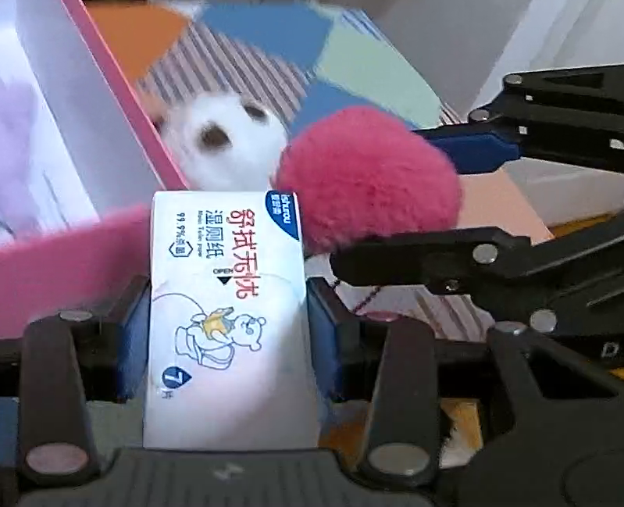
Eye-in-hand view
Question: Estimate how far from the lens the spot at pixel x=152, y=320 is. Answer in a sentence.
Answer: Measured from the camera, the spot at pixel x=152, y=320 is 0.144 metres away.

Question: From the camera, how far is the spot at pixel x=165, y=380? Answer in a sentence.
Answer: Looking through the camera, the spot at pixel x=165, y=380 is about 0.138 metres away.

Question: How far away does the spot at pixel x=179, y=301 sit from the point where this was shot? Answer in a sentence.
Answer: The scene depth at the spot at pixel x=179, y=301 is 0.147 metres.

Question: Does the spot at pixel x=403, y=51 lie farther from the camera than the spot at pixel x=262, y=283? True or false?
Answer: True.

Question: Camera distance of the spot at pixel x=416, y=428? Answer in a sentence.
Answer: The camera sees the spot at pixel x=416, y=428 at a depth of 0.074 metres.

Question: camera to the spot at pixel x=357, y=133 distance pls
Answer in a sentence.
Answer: From where the picture was taken, the spot at pixel x=357, y=133 is about 0.181 metres away.

